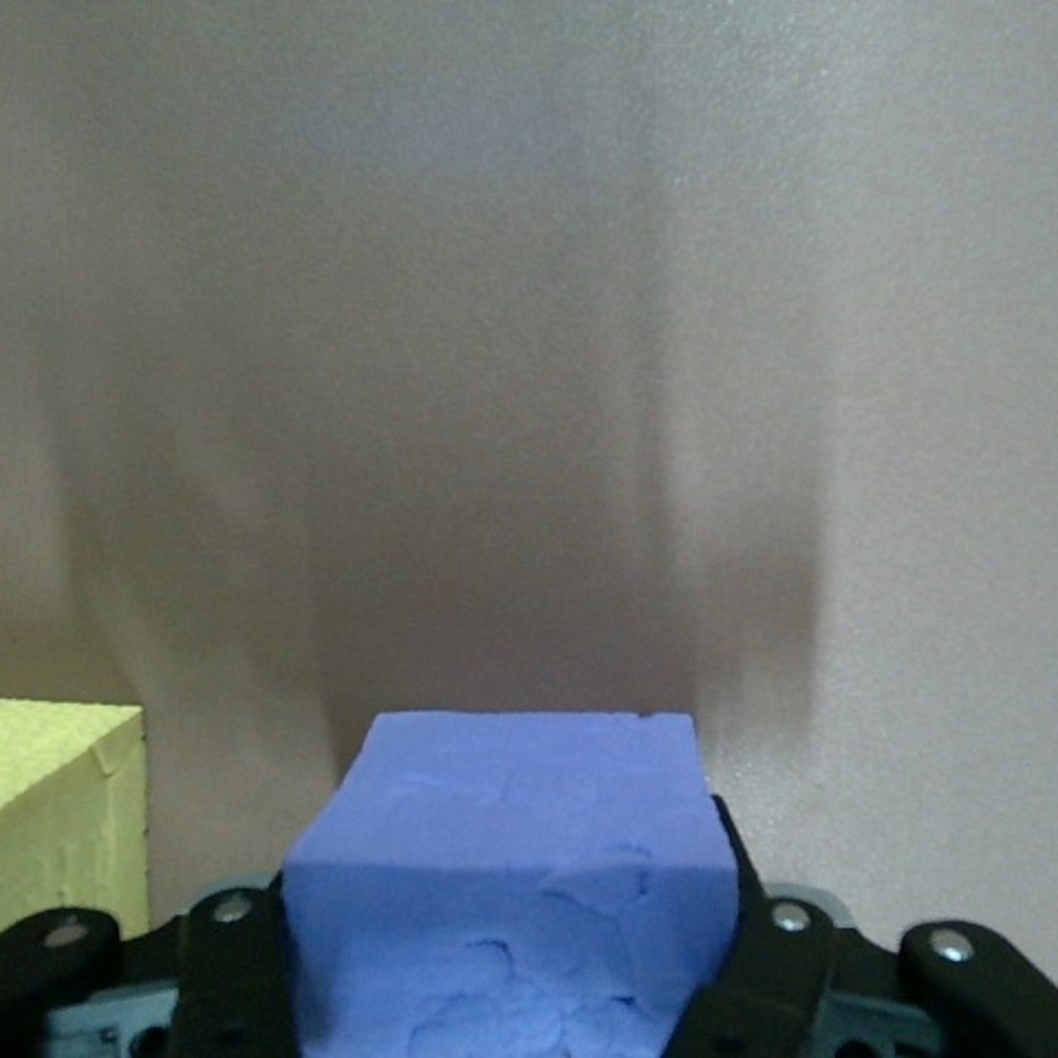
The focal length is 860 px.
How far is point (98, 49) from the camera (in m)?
0.151
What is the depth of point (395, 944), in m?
0.115
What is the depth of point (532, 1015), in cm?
11.6
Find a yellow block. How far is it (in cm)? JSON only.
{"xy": [9, 803], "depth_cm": 13.3}
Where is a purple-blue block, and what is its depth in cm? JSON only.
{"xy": [514, 880], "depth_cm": 11.4}
